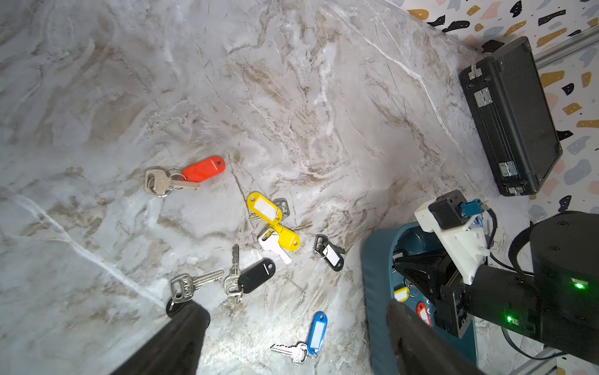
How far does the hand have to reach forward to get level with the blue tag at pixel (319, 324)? 0.114 metres from the fingertips.
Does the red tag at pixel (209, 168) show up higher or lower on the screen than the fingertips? The red tag at pixel (209, 168) is higher in the frame.
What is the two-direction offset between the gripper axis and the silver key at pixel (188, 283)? The gripper should go 0.115 metres to the left and 0.091 metres down.
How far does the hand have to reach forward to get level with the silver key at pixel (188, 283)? 0.098 metres from the fingertips.
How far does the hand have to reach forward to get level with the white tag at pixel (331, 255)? 0.166 metres from the fingertips.
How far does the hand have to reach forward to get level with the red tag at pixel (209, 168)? 0.162 metres from the fingertips.
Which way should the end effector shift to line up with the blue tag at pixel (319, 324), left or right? The answer is right.
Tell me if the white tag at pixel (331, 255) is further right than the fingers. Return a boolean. true
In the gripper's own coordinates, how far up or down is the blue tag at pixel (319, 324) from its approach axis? In the gripper frame, the vertical correction needed to align with the blue tag at pixel (319, 324) is 0.180 metres down.
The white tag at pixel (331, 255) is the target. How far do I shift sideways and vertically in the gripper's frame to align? In the end effector's frame, pointing the fingers straight at the white tag at pixel (331, 255) calls for a shift of 0.050 metres to the right and 0.117 metres down.
